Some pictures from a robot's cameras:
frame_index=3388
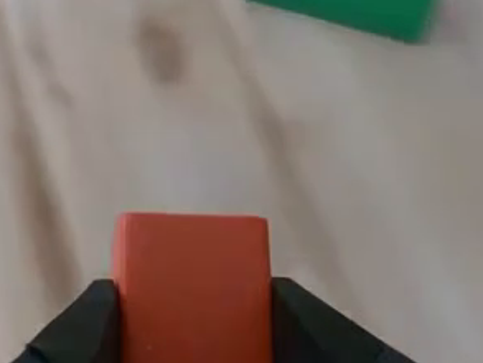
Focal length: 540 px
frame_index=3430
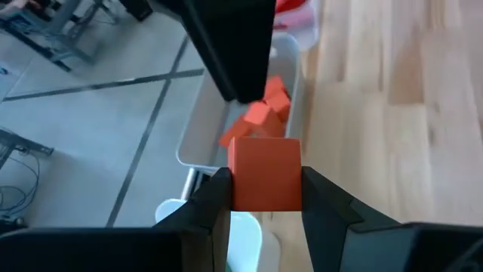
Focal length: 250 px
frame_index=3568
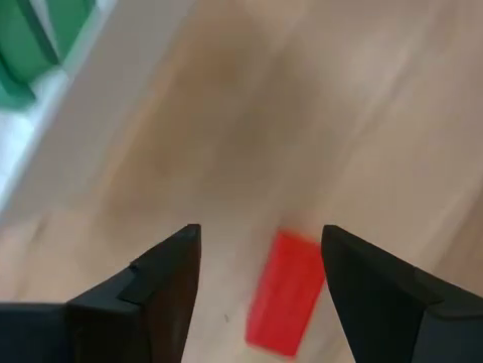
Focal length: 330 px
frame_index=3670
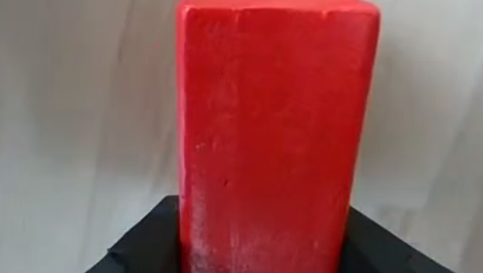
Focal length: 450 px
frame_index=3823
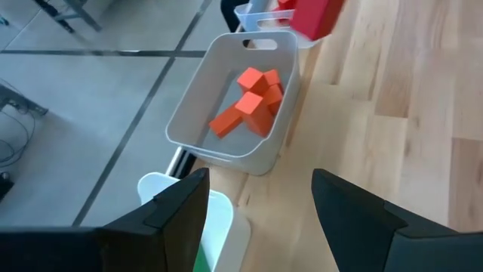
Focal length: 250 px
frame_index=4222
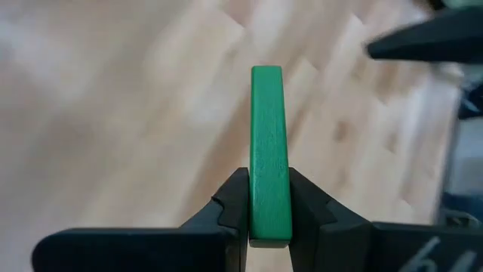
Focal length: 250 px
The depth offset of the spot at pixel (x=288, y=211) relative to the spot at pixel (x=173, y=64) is -7 inches.
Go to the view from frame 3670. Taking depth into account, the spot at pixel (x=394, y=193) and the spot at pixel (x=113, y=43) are 3 inches apart.
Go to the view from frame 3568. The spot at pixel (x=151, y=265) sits 3 inches from the camera.
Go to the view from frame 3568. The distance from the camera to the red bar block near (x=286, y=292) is 7 inches.
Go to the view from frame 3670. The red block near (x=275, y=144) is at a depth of 3 inches.
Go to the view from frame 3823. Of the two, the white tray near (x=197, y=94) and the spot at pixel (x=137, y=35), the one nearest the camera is the white tray near (x=197, y=94).
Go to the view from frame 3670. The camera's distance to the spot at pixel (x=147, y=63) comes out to 4 inches.
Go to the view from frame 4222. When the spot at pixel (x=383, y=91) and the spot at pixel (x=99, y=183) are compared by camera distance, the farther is the spot at pixel (x=383, y=91).
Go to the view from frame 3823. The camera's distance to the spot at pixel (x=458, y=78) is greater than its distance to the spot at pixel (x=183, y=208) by 9 inches.
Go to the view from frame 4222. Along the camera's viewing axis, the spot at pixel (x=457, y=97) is 20 inches out.
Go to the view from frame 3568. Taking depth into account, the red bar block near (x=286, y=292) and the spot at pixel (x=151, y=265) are 5 inches apart.
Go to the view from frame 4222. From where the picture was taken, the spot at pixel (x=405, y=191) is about 16 inches away.
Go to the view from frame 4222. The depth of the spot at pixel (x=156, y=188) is 9 inches.
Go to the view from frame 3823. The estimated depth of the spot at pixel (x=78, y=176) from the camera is 67 inches.
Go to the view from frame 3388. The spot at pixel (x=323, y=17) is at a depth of 9 inches.
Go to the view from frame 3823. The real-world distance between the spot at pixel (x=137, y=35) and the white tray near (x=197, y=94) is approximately 97 inches.
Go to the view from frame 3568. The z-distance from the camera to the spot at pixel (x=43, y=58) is 7 inches.
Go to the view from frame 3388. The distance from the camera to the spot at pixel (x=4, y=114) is 9 inches.
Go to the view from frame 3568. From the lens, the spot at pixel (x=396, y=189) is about 7 inches away.
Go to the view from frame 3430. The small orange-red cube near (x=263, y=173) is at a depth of 4 inches.
